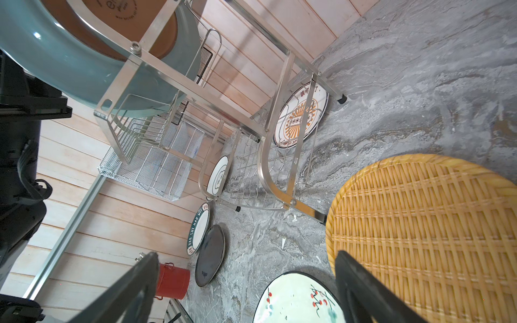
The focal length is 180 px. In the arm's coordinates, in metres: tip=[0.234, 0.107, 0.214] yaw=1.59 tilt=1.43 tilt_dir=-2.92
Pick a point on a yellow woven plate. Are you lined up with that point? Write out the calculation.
Yellow woven plate: pixel (422, 219)
Going straight down, the gripper lands at: (423, 313)
Offset right in the image ≈ 0.049 m
Offset up in the image ≈ 0.065 m
Image right, in the arm's axes = (cos(yaw), sin(yaw)) = (cos(1.59), sin(1.59)) = (-0.019, 1.000)
Image up, in the arm's axes = (-sin(yaw), cos(yaw)) = (-1.000, -0.019)
Move = offset right × image right + offset up × image up = 0.049 × (-0.019, 1.000) + 0.065 × (-1.000, -0.019) = (-0.066, 0.048) m
New position = tip + move = (0.234, 0.107) + (-0.066, 0.048) = (0.168, 0.155) m
Length of the move = √((-0.066)² + 0.048²) = 0.082 m
Lined up (within 0.02 m)? 0.082 ≥ 0.02, so no
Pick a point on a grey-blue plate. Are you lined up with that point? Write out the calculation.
Grey-blue plate: pixel (81, 72)
Going straight down, the gripper lands at: (423, 313)
Offset right in the image ≈ -0.059 m
Offset up in the image ≈ 0.160 m
Image right, in the arm's axes = (cos(yaw), sin(yaw)) = (cos(1.59), sin(1.59)) = (-0.019, 1.000)
Image up, in the arm's axes = (-sin(yaw), cos(yaw)) = (-1.000, -0.019)
Move = offset right × image right + offset up × image up = -0.059 × (-0.019, 1.000) + 0.160 × (-1.000, -0.019) = (-0.159, -0.062) m
New position = tip + move = (0.234, 0.107) + (-0.159, -0.062) = (0.075, 0.045) m
Length of the move = √((-0.159)² + (-0.062)²) = 0.171 m
Lined up (within 0.02 m)? 0.171 ≥ 0.02, so no
